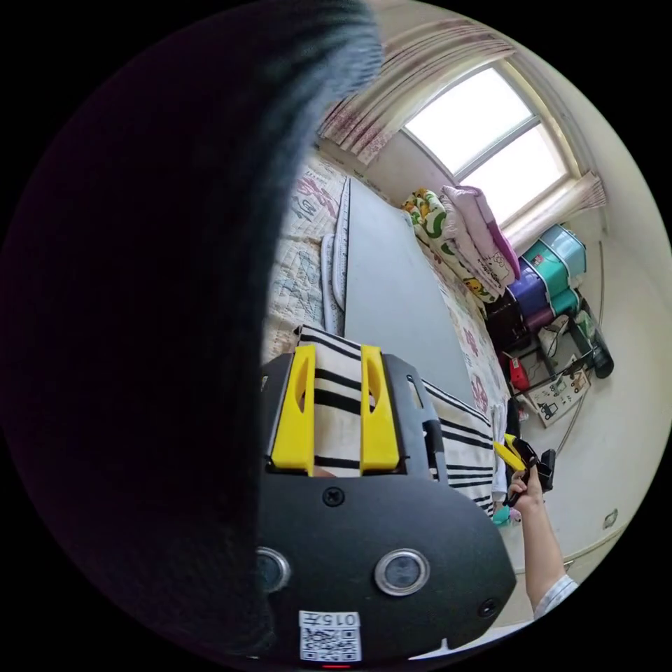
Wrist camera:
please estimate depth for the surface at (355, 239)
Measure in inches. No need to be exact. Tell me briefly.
From the viewpoint of this photo, the surface at (355, 239) is 17 inches away.

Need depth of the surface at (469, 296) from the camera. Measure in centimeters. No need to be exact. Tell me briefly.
The surface at (469, 296) sits 126 centimeters from the camera.

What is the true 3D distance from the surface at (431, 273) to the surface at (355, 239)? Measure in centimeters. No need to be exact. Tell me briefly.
The surface at (431, 273) and the surface at (355, 239) sit about 51 centimeters from each other.

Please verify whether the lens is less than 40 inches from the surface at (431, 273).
yep

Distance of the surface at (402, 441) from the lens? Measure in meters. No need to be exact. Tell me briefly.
Looking through the camera, the surface at (402, 441) is about 0.07 meters away.

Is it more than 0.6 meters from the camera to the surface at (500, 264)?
yep

